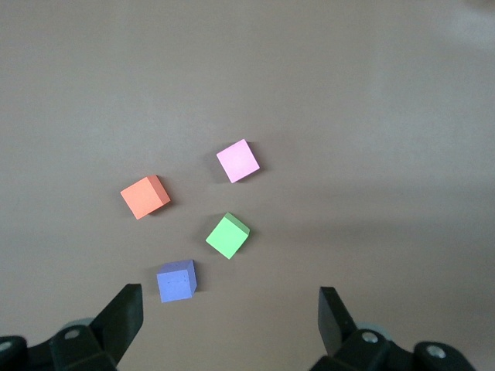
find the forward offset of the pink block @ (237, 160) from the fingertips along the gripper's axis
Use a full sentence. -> Ignoring sideways offset, the pink block @ (237, 160) is ahead of the fingertips along the approach axis by 403 mm.
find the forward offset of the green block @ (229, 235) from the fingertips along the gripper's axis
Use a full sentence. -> Ignoring sideways offset, the green block @ (229, 235) is ahead of the fingertips along the approach axis by 409 mm.
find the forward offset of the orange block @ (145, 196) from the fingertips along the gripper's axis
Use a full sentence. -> Ignoring sideways offset, the orange block @ (145, 196) is ahead of the fingertips along the approach axis by 408 mm.
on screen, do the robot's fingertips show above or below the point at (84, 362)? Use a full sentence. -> In the frame, the robot's fingertips are above the point at (84, 362).
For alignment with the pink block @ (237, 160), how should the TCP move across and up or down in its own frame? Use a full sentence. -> The sideways and vertical offset from the gripper's axis to the pink block @ (237, 160) is 13 mm left and 80 mm up.
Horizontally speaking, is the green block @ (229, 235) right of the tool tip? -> No.
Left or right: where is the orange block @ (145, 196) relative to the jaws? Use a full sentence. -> Compared with the jaws, the orange block @ (145, 196) is off to the left.
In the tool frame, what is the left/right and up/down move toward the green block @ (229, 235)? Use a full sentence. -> The alignment correction needed for the green block @ (229, 235) in gripper coordinates is 30 mm left and 63 mm down.
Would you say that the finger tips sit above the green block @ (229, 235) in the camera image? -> No.
